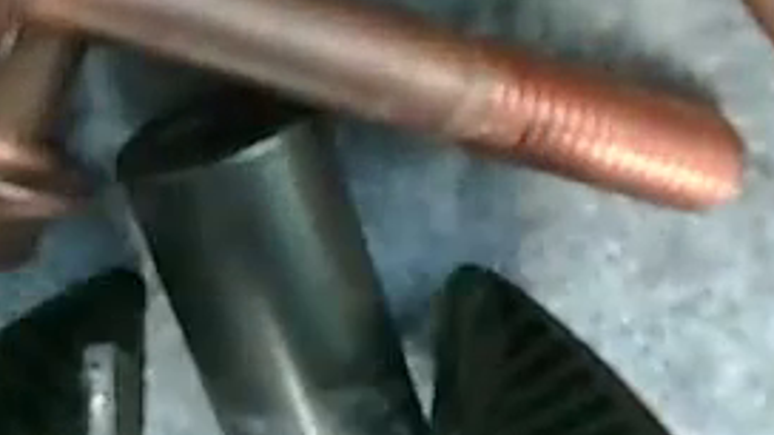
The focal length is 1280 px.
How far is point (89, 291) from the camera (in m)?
0.11
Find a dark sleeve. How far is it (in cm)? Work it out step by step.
Location: (280, 302)
Edge pixels: (187, 338), (375, 274)
Size in pixels = sqrt((375 - 187)**2 + (338 - 274)**2) = 199 px
Physical size ~ 1.7 cm
Depth = focal length * physical size / size in pixels = 1280 * 1.7 / 199 = 10.9 cm
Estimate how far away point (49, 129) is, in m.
0.11
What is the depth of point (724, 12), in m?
0.12
